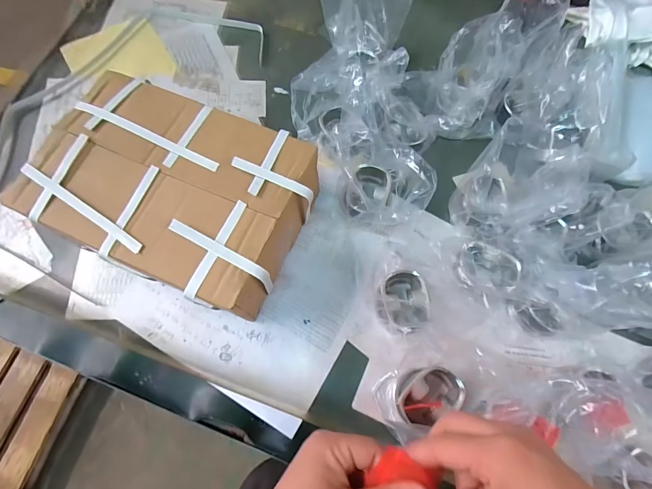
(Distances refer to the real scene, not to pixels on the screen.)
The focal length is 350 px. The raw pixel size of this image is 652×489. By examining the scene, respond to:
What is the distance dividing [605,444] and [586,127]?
371 mm

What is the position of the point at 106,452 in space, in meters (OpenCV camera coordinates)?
(-0.688, 0.650, 1.103)

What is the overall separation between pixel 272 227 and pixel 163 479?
1134 millimetres

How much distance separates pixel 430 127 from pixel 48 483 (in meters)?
1.486

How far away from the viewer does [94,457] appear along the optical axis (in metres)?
1.102

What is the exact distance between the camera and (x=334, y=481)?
238 millimetres

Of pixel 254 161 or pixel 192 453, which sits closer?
pixel 254 161

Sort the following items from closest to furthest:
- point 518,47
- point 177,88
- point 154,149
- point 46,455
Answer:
point 154,149
point 518,47
point 177,88
point 46,455

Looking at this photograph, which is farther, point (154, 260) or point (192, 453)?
point (192, 453)

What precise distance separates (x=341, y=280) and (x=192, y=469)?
39.29 inches

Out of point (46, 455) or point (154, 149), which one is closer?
point (154, 149)

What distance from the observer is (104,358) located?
450 millimetres

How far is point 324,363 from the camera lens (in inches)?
17.78

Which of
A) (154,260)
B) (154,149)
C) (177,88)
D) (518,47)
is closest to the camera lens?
(154,260)

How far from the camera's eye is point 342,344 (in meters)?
0.459

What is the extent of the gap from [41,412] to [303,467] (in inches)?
48.04

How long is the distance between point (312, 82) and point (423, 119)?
0.166 m

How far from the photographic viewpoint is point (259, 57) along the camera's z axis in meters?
0.615

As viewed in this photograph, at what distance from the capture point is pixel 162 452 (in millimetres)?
1099

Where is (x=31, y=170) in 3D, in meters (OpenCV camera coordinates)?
(-0.344, -0.087, 0.410)

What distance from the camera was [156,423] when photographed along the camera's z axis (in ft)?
3.657

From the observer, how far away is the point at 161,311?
1.549 feet

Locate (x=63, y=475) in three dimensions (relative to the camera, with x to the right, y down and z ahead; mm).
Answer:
(-835, 736, 1121)
